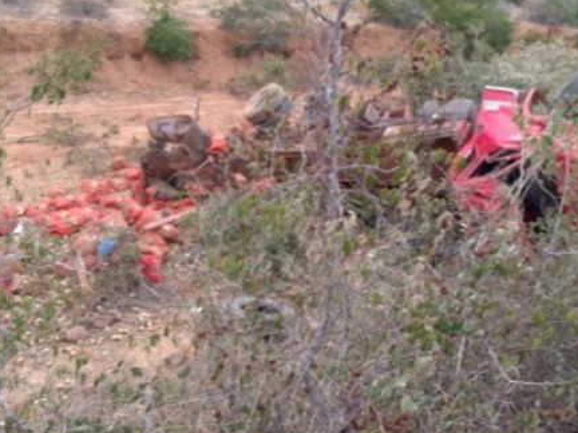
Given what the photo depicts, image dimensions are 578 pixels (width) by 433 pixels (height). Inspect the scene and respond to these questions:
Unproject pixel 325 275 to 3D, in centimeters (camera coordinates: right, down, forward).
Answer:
(10, 17, 253)

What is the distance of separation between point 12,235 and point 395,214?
260 cm

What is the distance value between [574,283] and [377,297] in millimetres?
965

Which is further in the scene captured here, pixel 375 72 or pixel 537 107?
pixel 537 107

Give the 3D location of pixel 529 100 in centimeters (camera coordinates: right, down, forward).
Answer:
(141, -68, 532)

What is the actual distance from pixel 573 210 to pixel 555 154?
313 millimetres

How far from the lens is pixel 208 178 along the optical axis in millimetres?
6379

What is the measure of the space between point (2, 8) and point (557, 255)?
1136 centimetres

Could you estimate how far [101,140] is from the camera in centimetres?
967

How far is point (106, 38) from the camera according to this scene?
514 inches

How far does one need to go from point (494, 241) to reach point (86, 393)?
1.67 metres

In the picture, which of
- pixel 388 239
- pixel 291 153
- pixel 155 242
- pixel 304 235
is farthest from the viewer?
pixel 155 242

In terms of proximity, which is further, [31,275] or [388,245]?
[31,275]

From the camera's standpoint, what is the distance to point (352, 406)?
2.56 metres

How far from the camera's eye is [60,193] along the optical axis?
743cm

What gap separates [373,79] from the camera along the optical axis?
8.70ft

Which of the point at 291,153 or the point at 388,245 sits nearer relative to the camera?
the point at 388,245

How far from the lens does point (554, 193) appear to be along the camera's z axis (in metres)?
4.68

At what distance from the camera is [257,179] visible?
306 centimetres

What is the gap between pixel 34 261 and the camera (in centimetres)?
517

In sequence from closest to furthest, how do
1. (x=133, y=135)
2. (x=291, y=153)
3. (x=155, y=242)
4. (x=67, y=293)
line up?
(x=291, y=153)
(x=67, y=293)
(x=155, y=242)
(x=133, y=135)

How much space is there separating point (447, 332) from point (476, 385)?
265mm

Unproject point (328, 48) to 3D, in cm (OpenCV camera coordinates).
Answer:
(11, -46, 251)
